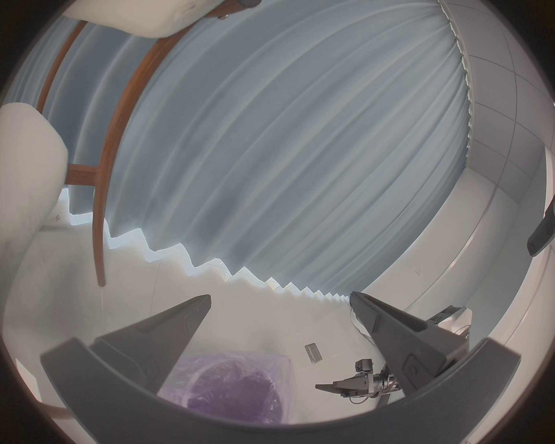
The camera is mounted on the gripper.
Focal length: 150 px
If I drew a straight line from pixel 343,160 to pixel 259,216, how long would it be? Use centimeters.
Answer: Somewhere around 42.6 centimetres.
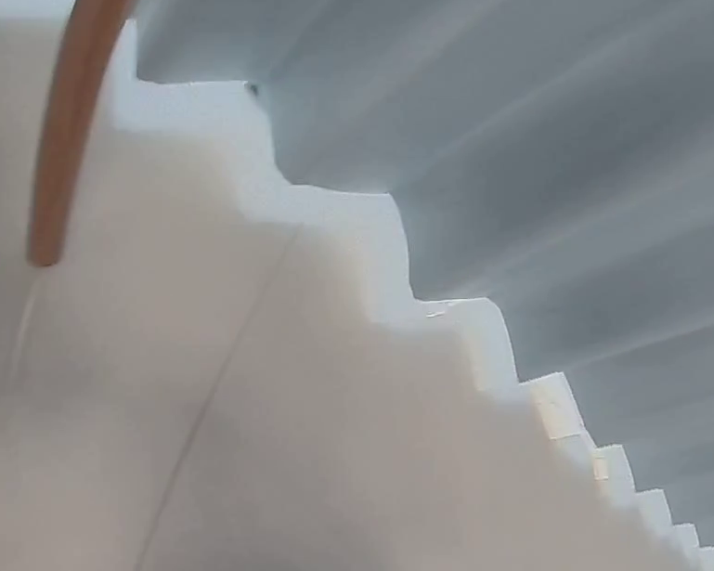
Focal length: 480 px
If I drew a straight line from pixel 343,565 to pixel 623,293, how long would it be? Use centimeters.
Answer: Somewhere around 44.0 centimetres.
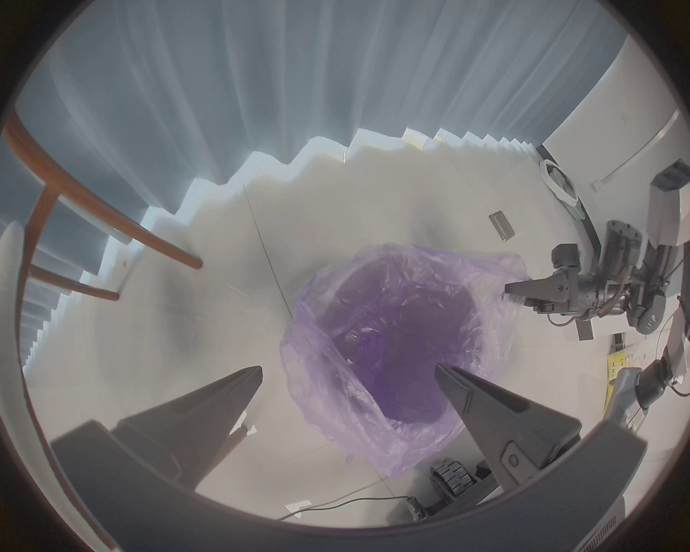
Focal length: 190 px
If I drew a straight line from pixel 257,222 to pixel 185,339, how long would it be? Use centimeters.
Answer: Somewhere around 35.2 centimetres.
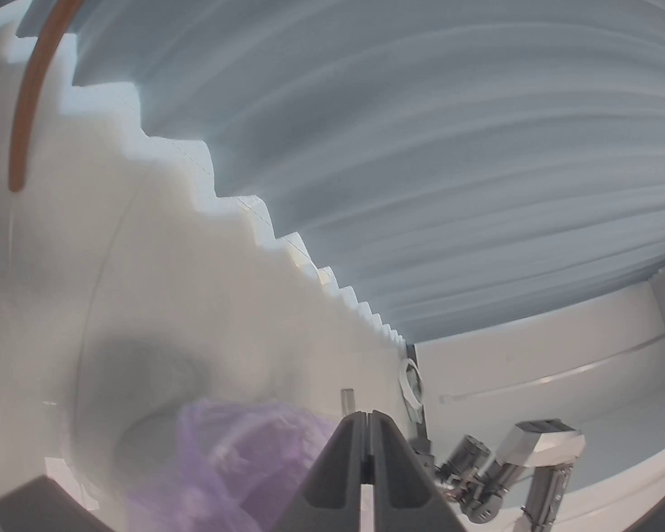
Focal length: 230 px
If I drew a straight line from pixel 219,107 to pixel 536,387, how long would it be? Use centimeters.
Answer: Somewhere around 262.2 centimetres.
